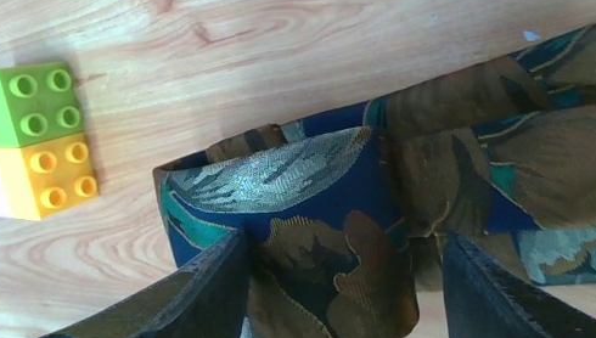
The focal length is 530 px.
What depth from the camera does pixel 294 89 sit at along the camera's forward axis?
18.7cm

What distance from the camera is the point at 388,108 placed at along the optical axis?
6.38 inches

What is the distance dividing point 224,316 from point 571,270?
0.100m

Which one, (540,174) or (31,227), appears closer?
(540,174)

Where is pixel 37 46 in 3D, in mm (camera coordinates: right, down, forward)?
(-117, -55, 251)

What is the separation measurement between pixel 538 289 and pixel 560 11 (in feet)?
0.266

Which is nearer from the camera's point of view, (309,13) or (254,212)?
(254,212)

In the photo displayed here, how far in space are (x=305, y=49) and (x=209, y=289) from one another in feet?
0.329

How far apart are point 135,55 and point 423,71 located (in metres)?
0.122

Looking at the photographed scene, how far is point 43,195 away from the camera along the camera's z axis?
0.766ft

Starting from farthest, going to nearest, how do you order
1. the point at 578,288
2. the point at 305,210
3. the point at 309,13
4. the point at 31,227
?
the point at 31,227 → the point at 309,13 → the point at 578,288 → the point at 305,210

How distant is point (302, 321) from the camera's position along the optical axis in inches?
5.39

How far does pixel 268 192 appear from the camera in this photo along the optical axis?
13.4cm

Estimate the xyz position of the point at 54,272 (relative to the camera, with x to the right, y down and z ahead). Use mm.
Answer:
(-132, 57, 299)

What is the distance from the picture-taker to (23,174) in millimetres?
229

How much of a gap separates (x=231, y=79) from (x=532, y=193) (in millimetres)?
115

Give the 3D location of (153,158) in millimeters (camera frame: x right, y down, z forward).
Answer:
(-61, -4, 233)

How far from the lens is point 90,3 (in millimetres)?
226

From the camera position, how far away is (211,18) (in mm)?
197

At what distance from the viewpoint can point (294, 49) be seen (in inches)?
7.18

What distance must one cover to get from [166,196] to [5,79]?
11.1 cm

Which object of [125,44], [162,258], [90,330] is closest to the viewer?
[90,330]
